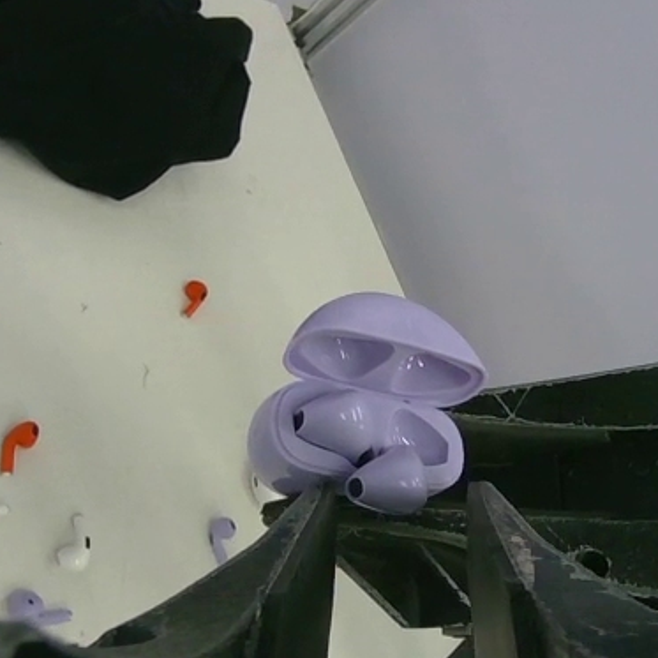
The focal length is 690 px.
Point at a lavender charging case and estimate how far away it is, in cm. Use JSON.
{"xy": [376, 360], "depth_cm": 14.6}
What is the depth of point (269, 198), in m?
0.641
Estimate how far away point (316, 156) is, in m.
0.732
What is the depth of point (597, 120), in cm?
70.0
